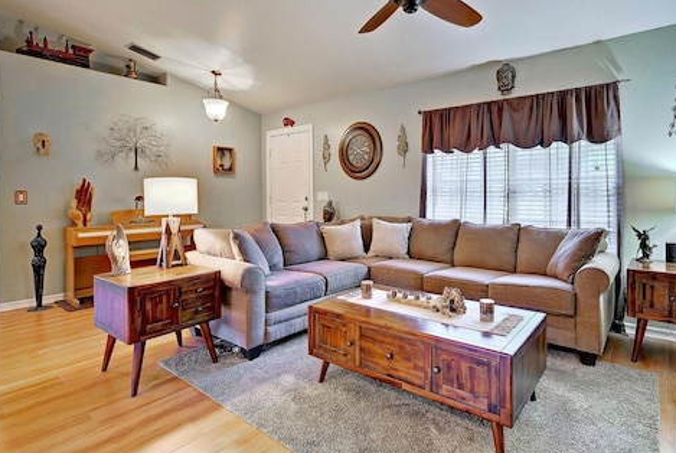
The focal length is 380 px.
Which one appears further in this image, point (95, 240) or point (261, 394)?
point (95, 240)

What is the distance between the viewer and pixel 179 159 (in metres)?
5.70

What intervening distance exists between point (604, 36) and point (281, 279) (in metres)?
3.45

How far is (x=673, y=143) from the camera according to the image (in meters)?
2.90

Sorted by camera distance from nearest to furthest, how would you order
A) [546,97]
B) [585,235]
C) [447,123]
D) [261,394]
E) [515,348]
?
1. [515,348]
2. [261,394]
3. [585,235]
4. [546,97]
5. [447,123]

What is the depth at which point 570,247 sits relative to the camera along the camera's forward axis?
9.55 ft

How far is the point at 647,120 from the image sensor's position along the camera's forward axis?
118 inches

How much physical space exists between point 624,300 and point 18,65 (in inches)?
258

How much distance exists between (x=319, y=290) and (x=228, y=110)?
3972mm

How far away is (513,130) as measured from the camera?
368 cm

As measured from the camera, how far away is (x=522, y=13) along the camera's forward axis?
2897 mm

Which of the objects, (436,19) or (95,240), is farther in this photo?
(95,240)

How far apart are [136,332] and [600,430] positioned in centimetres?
267

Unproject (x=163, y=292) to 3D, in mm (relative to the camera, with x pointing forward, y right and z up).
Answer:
(2581, -1106, -424)

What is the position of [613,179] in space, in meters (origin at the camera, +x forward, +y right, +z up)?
(3.19, 2.47, 0.42)

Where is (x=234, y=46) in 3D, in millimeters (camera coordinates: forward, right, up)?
(4386, -1127, 2000)

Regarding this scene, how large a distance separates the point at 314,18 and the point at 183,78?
9.41 feet

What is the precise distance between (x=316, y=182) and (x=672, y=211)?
164 inches

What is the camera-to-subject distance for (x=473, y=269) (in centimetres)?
354

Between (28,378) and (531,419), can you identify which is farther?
(28,378)

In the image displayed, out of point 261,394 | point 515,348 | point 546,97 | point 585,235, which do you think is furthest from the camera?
point 546,97

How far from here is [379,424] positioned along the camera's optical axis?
2.00m

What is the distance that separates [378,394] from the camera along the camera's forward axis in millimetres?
2308
